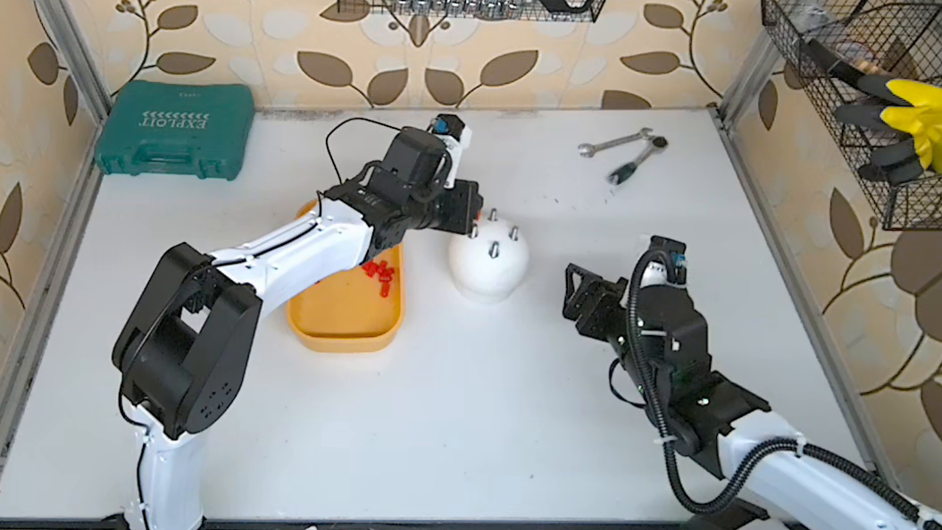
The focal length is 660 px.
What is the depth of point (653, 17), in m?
1.114
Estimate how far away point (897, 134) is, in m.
0.677
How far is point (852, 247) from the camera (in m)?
0.969
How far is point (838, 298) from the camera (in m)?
0.990
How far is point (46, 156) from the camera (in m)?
1.078
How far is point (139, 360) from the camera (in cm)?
52.3
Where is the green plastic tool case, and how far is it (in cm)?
(151, 129), 113.9 cm
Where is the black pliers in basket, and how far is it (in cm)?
(896, 159), 65.0 cm
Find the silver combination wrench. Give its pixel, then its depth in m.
(587, 148), 1.169 m
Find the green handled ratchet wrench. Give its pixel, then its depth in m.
(621, 173), 1.116 m
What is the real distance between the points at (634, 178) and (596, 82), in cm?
20.1
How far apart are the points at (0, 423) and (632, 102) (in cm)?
117.7
